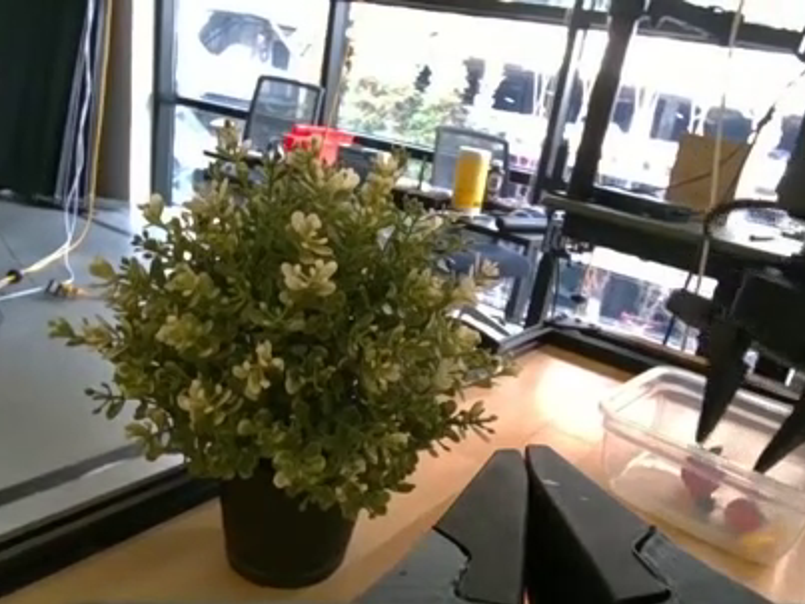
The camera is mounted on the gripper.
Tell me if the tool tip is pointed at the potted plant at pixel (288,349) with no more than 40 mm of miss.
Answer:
nope
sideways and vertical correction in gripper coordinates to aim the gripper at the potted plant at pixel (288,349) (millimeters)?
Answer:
77 mm to the left; 22 mm down.
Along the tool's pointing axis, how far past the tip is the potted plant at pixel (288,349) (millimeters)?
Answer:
Approx. 137 mm.
